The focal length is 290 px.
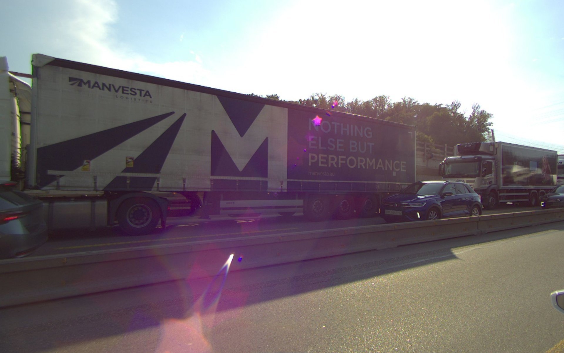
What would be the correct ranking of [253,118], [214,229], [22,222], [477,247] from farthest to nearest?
[253,118] > [214,229] > [477,247] > [22,222]

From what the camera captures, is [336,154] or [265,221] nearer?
[265,221]

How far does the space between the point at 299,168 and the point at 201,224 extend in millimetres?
3671

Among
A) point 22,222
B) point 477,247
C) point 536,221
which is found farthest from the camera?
point 536,221

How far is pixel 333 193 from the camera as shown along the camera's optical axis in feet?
36.6

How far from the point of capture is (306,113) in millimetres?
10189

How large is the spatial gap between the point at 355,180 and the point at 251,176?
4.45m

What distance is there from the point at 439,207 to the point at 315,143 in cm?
463

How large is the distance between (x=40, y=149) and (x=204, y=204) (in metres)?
5.17

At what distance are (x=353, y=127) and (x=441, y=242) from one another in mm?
5734

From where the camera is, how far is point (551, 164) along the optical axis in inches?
838

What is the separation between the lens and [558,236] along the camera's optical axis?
8094 mm

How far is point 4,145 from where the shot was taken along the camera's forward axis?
20.1ft

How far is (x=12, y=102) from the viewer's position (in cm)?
620

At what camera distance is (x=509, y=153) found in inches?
692

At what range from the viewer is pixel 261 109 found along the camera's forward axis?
929 cm

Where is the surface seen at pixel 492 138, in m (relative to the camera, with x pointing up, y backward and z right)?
(2.19, -16.71, 12.04)

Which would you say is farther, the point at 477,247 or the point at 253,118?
the point at 253,118

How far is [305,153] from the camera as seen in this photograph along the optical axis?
10.2 metres

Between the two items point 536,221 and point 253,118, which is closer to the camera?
point 253,118

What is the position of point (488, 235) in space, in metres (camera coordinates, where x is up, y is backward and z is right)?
(-1.49, -7.86, 5.55)

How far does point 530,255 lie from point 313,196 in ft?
19.9

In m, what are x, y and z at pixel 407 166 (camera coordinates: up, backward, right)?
(0.51, -13.14, 5.60)
